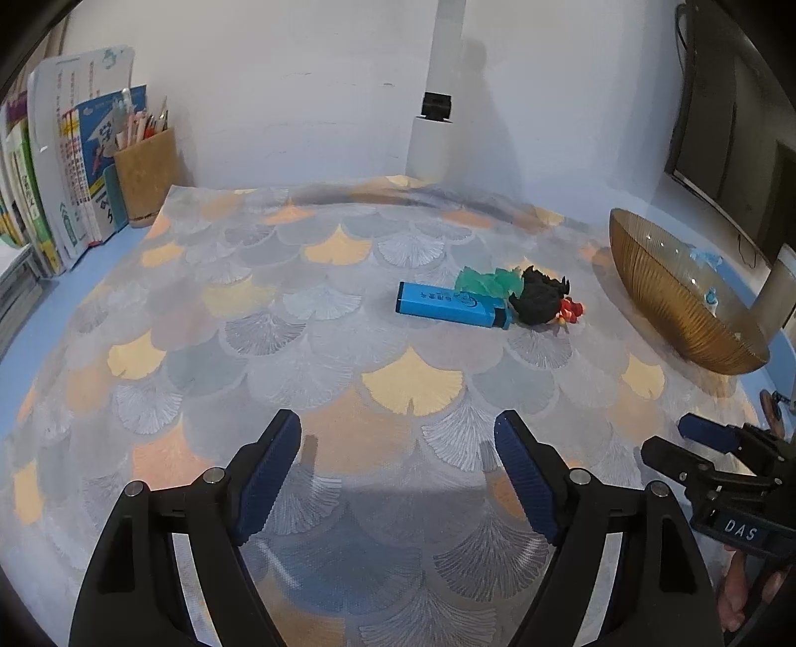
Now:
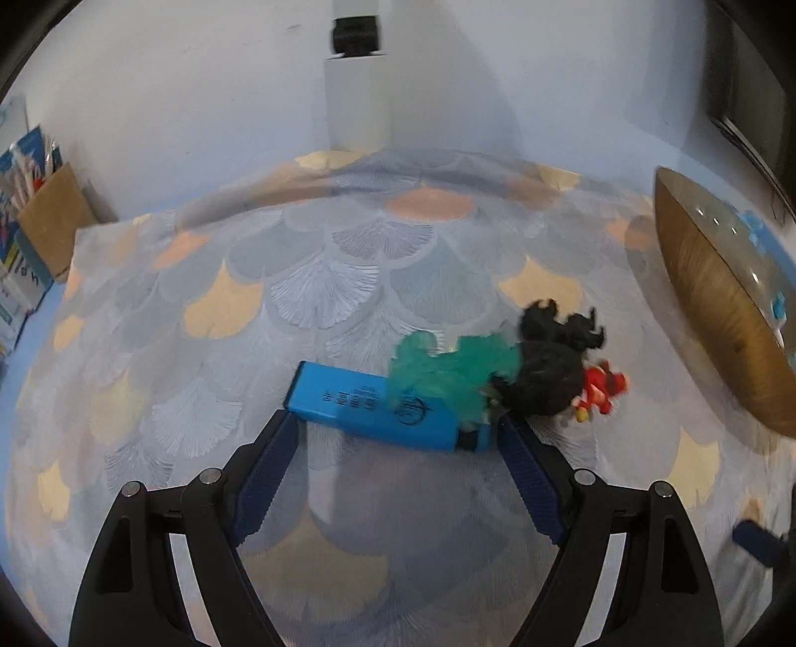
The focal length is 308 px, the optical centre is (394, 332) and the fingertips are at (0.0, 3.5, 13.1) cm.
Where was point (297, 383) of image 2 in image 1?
[403, 290]
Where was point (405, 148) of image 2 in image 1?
[455, 184]
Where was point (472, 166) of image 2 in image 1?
[494, 202]
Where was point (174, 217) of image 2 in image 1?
[287, 193]
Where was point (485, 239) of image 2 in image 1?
[500, 242]
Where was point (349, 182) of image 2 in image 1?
[419, 198]
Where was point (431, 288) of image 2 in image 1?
[471, 258]
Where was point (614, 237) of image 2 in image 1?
[584, 256]
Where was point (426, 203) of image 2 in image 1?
[466, 218]
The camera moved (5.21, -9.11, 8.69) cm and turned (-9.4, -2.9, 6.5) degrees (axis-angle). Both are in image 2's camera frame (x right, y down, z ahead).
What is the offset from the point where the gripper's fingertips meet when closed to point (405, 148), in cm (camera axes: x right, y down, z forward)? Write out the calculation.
Same point in image 1: (455, 184)
Lens distortion: too large to triangulate
Depth ≈ 18.8 cm
Right of the camera ≈ 0.8 cm
Down from the camera ≈ -12.9 cm
Offset = (right, down, depth) - fingertips = (0.8, -12.9, 18.8) - (0.0, 3.5, 13.1) = (0.8, -16.4, 5.7) cm
Would the fingertips close on that exact spot? no
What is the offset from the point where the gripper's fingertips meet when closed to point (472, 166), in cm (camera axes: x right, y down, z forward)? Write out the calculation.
Same point in image 1: (494, 202)
Lens distortion: too large to triangulate
Depth ≈ 19.3 cm
Right of the camera ≈ 5.6 cm
Down from the camera ≈ -11.9 cm
Offset = (right, down, depth) - fingertips = (5.6, -11.9, 19.3) - (0.0, 3.5, 13.1) = (5.6, -15.4, 6.2) cm
Would the fingertips close on that exact spot? no
